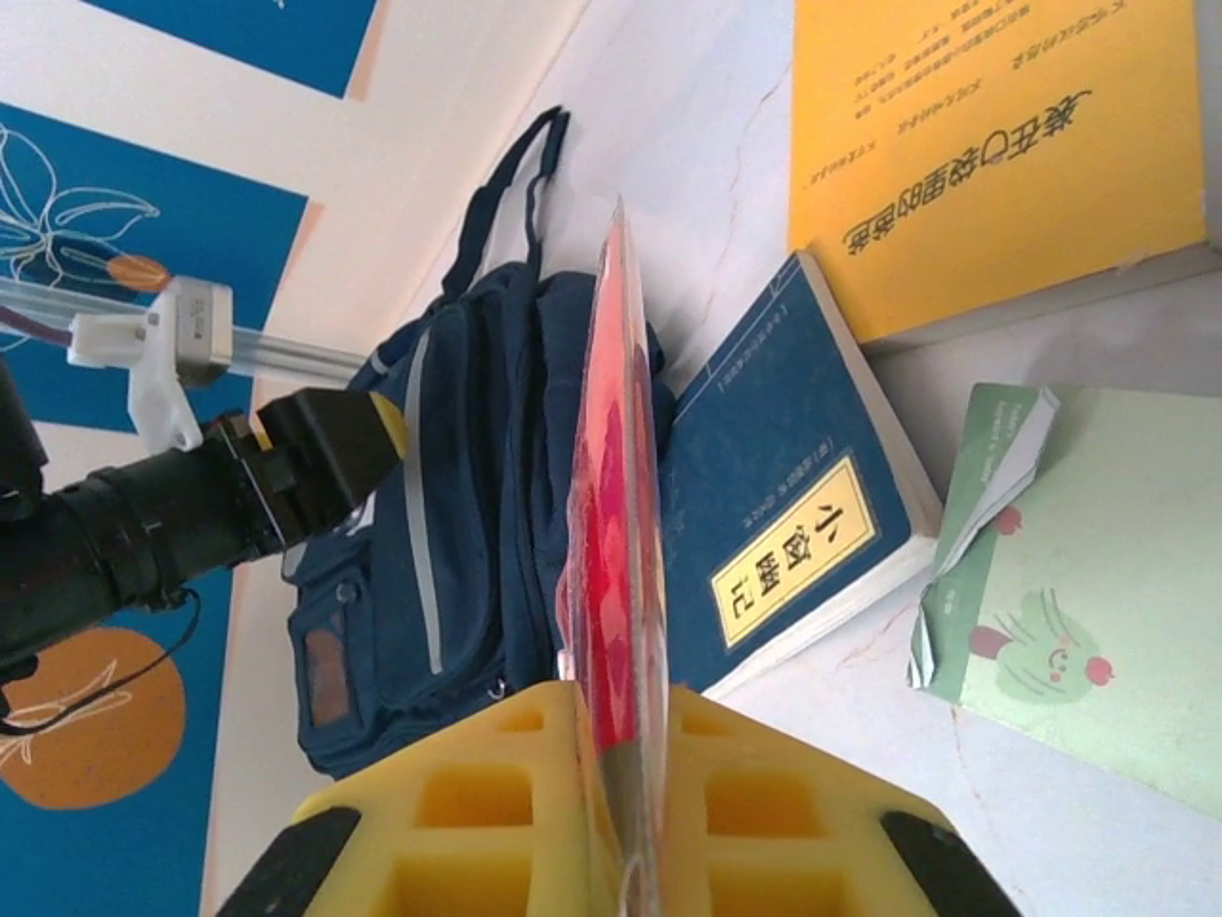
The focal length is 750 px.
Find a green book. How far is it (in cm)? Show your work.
Location: (1072, 619)
Opposite edges: (1065, 749), (1080, 388)
Apparent size = sqrt((1080 - 1065)**2 + (749 - 388)**2) = 361 px
Real size ~ 9.0 cm
Depth = focal length * real size / apparent size = 750 * 9.0 / 361 = 18.7 cm
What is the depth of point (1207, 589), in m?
0.16
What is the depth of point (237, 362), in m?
0.91
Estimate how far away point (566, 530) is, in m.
0.33
